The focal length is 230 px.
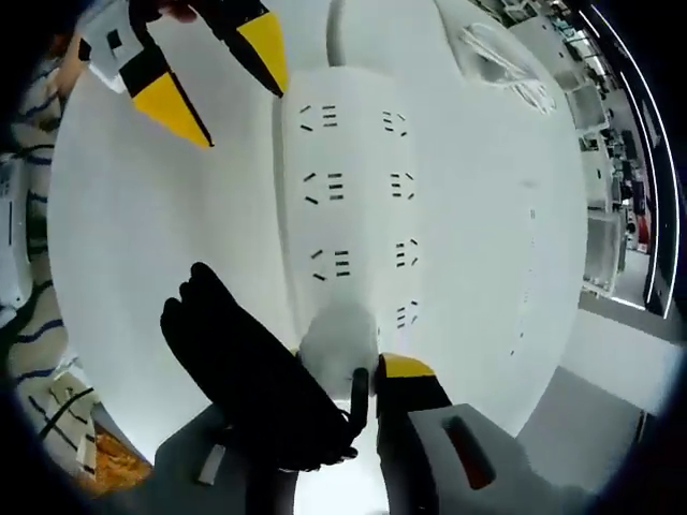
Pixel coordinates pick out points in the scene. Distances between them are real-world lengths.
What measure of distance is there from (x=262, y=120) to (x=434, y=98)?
16.4 cm

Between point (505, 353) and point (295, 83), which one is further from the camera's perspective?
point (505, 353)

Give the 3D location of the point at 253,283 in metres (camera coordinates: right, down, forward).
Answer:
(-0.061, 0.019, 0.149)

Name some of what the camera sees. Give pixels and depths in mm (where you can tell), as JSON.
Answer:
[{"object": "power strip", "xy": [355, 194], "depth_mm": 124}, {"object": "bare tabletop", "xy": [161, 215], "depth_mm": 119}, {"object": "charger", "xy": [339, 341]}]

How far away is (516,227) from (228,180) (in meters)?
0.316

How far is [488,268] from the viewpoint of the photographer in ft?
0.712

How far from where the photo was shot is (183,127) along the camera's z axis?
0.070 meters

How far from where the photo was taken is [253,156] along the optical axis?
0.442ft

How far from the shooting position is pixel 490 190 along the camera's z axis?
0.202 m

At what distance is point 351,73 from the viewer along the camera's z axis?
113 millimetres

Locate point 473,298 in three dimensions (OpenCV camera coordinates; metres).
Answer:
(0.145, 0.046, 0.216)

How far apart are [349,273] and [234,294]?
0.082 metres

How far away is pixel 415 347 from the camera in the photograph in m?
0.197

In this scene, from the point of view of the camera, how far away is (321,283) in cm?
13.0

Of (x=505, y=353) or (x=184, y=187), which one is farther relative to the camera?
(x=505, y=353)

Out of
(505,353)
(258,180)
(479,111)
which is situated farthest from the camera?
(505,353)

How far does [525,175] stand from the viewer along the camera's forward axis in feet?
0.737

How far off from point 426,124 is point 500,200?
0.414 feet
